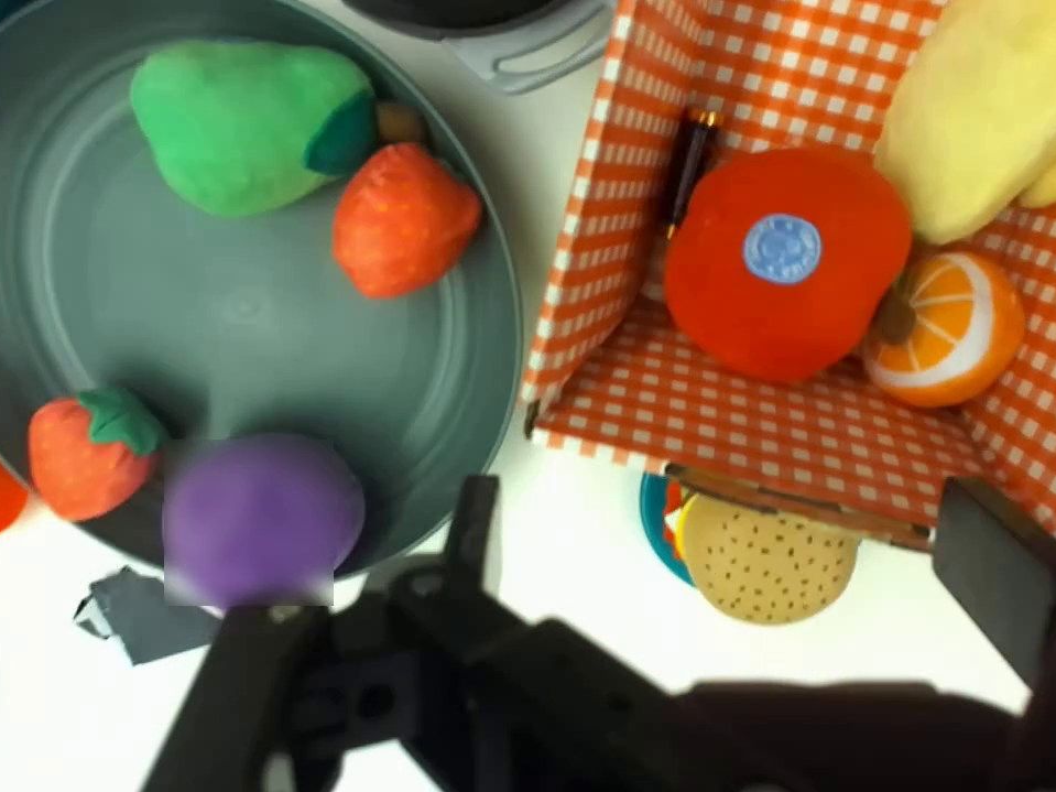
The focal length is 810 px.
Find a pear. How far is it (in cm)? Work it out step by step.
Location: (236, 126)
Edge pixels: (139, 128), (377, 128)
Size in the image = 377 - 139 = 238 px
Physical size ≈ 7.8 cm
Distance from the camera = focal length × physical size / size in the image = 810 × 7.8 / 238 = 26.5 cm
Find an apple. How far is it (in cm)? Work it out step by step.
Location: (788, 264)
Edge pixels: (721, 362), (843, 151)
Size in the image = √((843 - 721)² + (362 - 151)²) = 244 px
Physical size ≈ 7.7 cm
Distance from the camera = focal length × physical size / size in the image = 810 × 7.7 / 244 = 25.6 cm
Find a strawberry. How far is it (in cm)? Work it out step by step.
Location: (404, 221)
Edge pixels: (351, 282), (446, 170)
Size in the image = √((446 - 351)² + (282 - 170)²) = 147 px
Physical size ≈ 5.2 cm
Distance from the camera = focal length × physical size / size in the image = 810 × 5.2 / 147 = 28.7 cm
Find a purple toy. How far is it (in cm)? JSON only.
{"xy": [265, 518], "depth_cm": 31.7}
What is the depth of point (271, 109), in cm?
27.3
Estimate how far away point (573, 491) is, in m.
0.37
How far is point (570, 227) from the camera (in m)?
0.21
